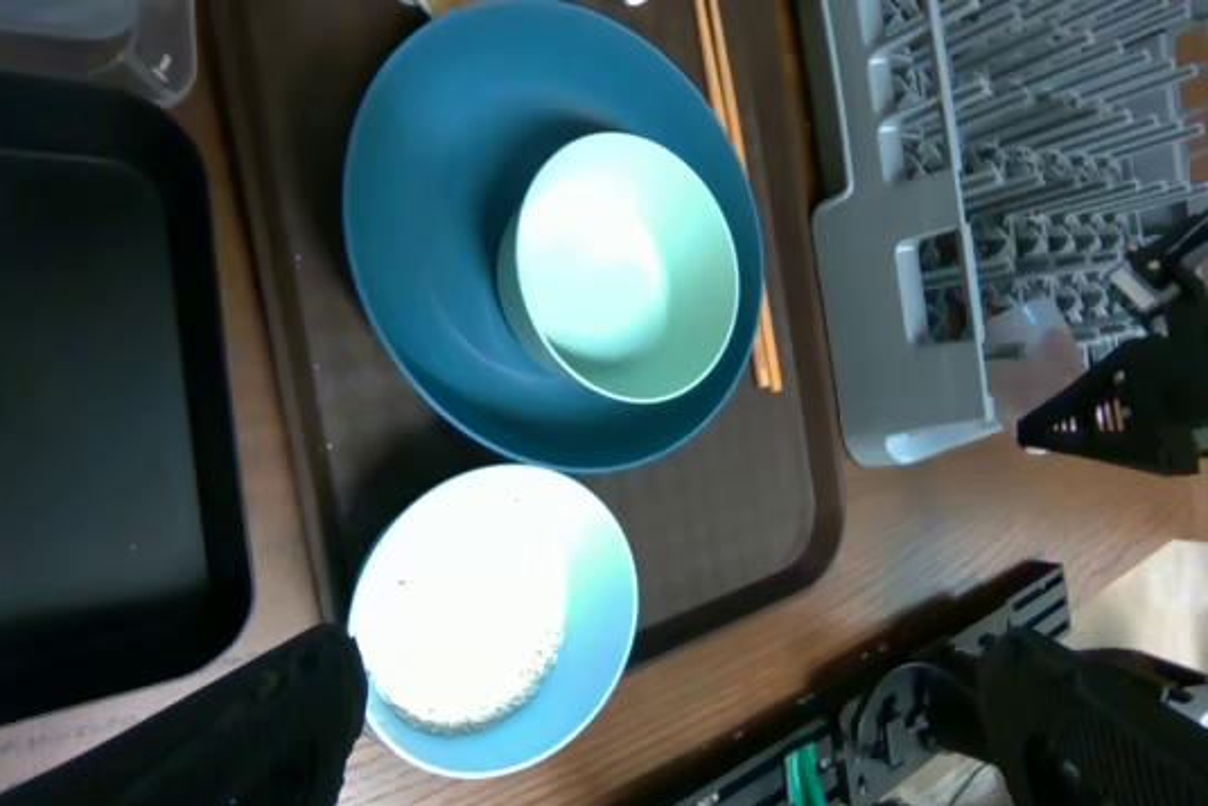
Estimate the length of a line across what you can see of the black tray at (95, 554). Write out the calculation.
Actual span ≈ 19.3 cm
Edge pixels: (97, 89), (97, 696)
Span in pixels = 696 − 89 = 607 px
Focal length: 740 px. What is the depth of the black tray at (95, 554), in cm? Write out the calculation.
Distance from the camera = focal length × actual span ÷ span in pixels = 740 × 19.3 ÷ 607 = 23.5 cm
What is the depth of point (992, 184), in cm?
56.2
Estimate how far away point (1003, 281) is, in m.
0.57
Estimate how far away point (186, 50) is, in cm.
26.2
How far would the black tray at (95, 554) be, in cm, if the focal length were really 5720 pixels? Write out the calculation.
Distance from the camera = focal length × actual span ÷ span in pixels = 5720 × 19.3 ÷ 607 = 181.9 cm
